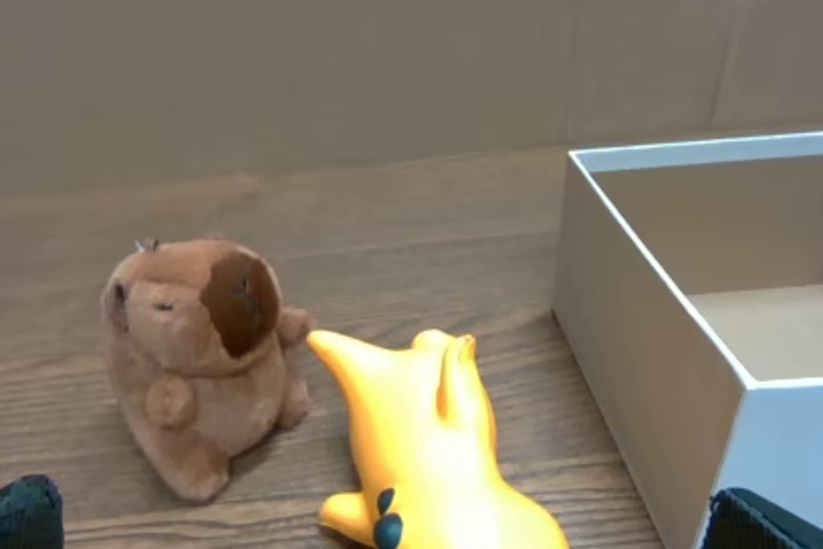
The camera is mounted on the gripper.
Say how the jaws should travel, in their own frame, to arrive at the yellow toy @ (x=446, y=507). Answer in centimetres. right 1.9, down 8.8 and forward 8.8
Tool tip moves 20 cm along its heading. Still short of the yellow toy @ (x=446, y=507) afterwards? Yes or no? no
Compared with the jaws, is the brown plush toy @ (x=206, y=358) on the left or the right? left
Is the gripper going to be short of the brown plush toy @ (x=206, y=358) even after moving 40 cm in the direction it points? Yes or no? no
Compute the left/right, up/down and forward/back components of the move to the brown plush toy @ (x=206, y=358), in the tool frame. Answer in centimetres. left 7.2, down 7.1 and forward 15.0
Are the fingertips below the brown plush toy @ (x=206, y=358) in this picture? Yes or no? yes
